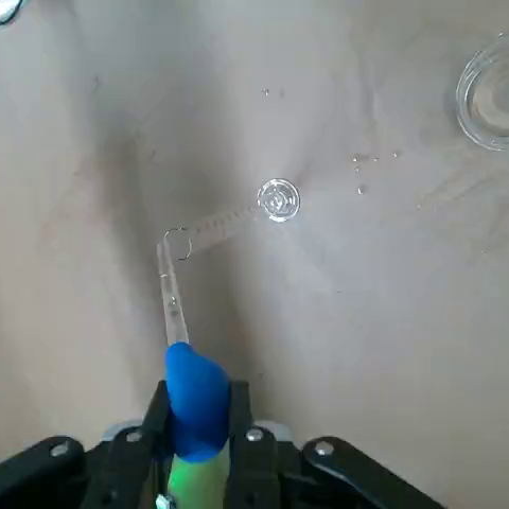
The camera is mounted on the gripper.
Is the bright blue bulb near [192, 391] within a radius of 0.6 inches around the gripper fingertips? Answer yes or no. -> no
